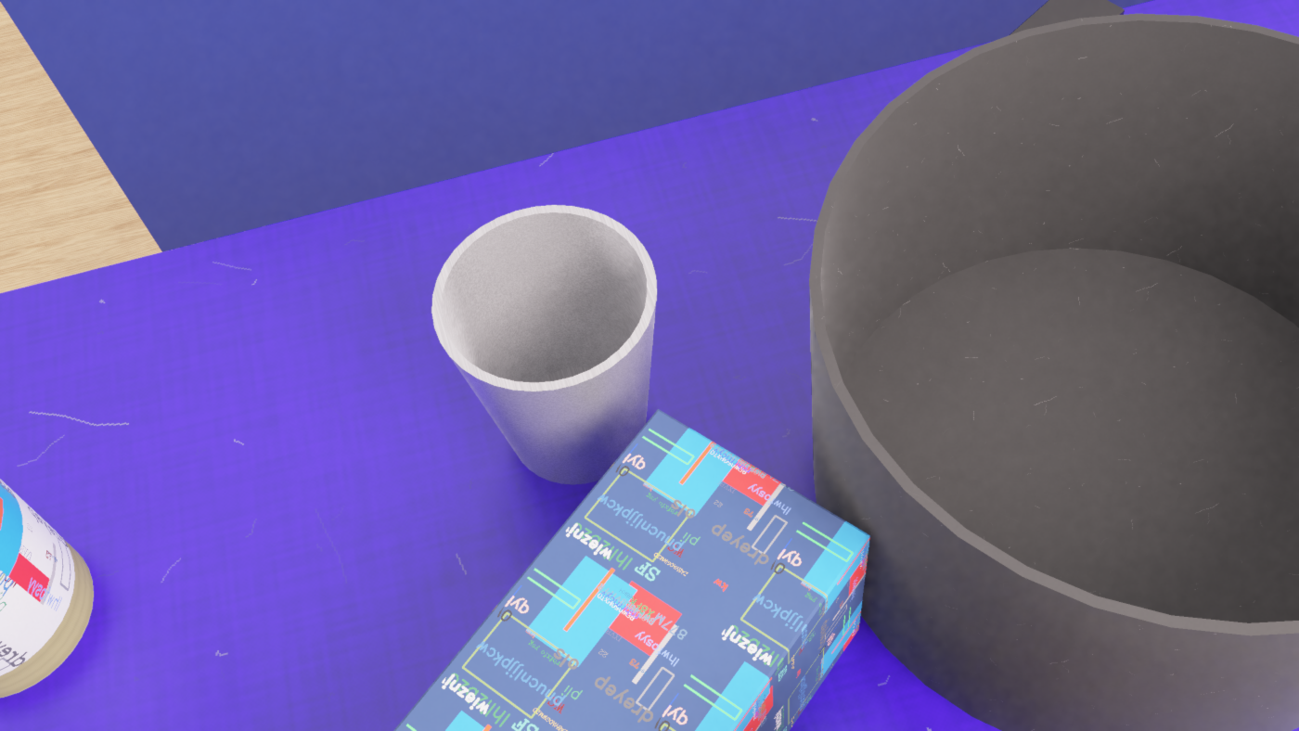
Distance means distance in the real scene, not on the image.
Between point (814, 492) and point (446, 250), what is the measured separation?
0.178 metres

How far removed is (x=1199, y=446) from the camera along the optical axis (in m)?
0.458

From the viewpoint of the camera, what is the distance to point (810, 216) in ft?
1.736

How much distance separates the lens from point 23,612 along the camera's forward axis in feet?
1.406

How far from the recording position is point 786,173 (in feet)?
1.777

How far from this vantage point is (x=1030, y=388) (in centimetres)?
47.6

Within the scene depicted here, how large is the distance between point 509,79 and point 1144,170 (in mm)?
555

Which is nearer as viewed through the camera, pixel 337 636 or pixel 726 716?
pixel 726 716

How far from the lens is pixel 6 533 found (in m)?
0.415

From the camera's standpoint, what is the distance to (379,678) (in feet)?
1.455

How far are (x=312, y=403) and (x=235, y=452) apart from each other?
0.032 metres

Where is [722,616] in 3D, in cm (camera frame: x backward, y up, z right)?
(-36.8, -6.8, 2.0)

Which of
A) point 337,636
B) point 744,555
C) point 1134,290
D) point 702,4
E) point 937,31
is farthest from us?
point 937,31

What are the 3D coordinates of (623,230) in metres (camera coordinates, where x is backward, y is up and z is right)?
(-0.430, 0.043, -0.008)

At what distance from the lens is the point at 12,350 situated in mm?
528

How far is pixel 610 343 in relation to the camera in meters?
0.479

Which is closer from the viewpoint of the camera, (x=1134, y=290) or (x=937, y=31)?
(x=1134, y=290)

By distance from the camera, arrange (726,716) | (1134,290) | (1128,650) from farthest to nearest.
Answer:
(1134,290) > (726,716) > (1128,650)

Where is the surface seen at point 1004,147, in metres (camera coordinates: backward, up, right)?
(-0.454, 0.073, 0.119)

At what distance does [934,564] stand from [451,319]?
170mm

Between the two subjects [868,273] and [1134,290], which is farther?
[1134,290]

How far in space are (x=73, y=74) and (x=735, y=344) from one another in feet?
1.784
